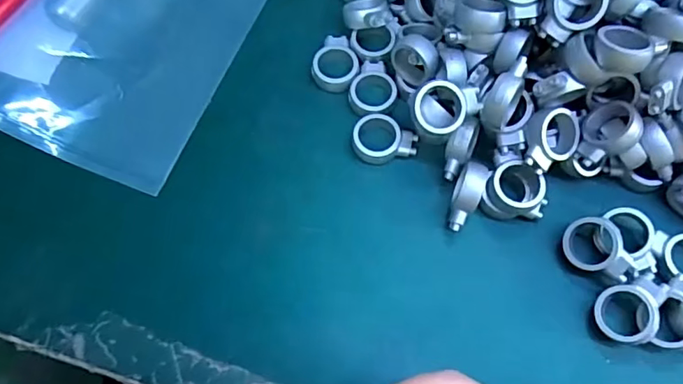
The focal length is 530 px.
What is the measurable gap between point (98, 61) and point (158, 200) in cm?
8.8

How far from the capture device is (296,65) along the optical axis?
30.0 centimetres

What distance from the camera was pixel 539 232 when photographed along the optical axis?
0.855ft

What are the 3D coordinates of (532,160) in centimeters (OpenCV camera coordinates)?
(9.0, -1.5, 24.4)

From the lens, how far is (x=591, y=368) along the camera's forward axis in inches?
9.35

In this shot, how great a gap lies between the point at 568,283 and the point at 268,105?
18.1 cm

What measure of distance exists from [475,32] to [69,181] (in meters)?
0.217

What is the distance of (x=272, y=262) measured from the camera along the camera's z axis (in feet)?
0.857

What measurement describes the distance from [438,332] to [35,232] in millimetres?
204

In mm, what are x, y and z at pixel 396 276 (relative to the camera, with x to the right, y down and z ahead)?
(27, 41, 255)

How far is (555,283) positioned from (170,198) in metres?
0.197

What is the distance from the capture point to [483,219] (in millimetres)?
264

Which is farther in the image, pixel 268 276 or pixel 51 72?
pixel 51 72

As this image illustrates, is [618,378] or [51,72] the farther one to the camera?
[51,72]

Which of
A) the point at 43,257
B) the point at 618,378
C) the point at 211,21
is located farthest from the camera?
the point at 211,21

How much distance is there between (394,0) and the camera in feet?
0.976

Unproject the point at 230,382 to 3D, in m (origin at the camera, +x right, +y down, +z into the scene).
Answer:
(-0.050, 0.086, 0.241)

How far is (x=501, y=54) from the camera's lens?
0.252 meters

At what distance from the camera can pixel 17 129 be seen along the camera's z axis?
0.270 metres

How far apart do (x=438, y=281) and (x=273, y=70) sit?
0.149 meters

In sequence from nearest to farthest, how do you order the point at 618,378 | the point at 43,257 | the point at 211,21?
the point at 618,378 < the point at 43,257 < the point at 211,21

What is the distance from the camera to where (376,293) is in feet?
0.826

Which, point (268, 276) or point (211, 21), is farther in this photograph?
point (211, 21)
